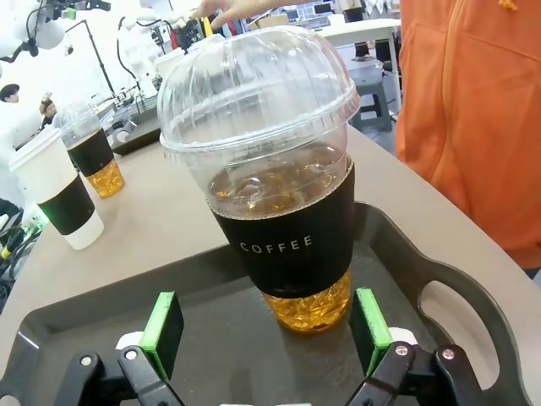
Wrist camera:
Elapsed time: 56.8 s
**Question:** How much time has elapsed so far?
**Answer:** The elapsed time is 56.8 seconds.

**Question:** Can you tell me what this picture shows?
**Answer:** A gripper with green-tipped fingers is near a clear cup with a black sleeve on a dark tray, with more cups on the table and a person in orange standing nearby.

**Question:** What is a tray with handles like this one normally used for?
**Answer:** Carrying food and drinks

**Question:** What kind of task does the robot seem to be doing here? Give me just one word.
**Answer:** Serving

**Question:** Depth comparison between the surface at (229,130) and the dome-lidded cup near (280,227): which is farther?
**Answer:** The dome-lidded cup near (280,227).

